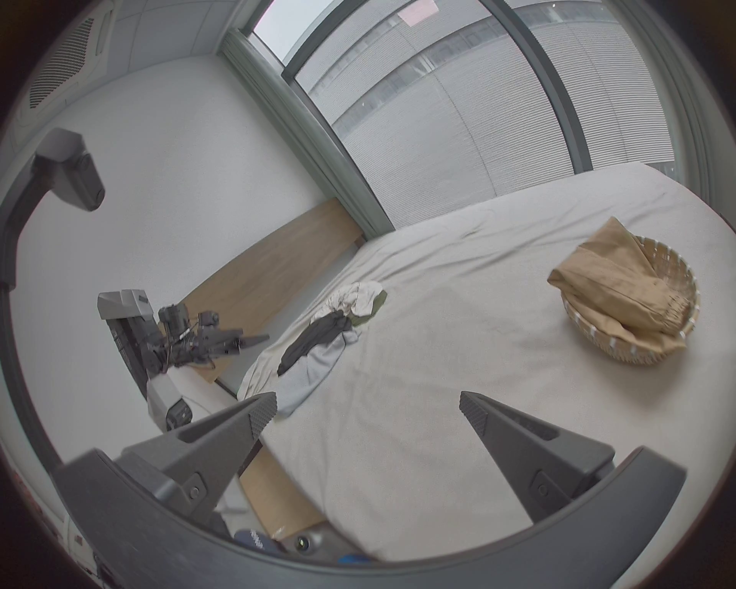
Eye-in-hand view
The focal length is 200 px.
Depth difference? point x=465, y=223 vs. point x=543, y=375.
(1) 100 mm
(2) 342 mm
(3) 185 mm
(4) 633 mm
4
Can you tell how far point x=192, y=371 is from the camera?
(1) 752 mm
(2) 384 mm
1
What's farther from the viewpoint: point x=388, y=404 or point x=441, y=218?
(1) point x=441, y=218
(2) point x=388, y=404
1
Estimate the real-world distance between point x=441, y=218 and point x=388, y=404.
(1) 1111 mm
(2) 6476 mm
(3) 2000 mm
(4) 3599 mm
1
